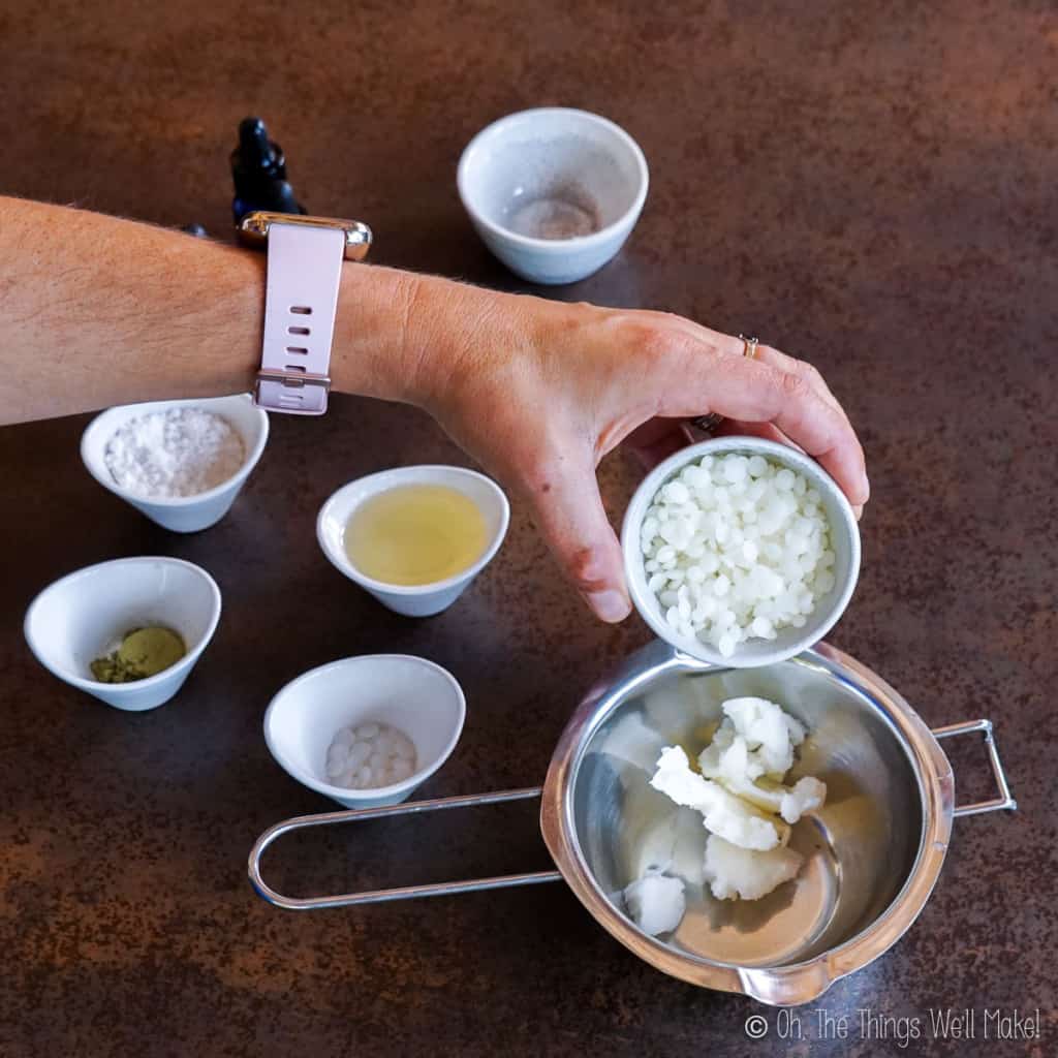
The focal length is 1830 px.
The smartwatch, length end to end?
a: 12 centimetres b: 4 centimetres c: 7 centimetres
c: 7 centimetres
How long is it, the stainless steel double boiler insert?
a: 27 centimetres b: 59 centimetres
a: 27 centimetres
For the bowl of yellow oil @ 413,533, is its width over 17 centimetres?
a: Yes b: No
b: No
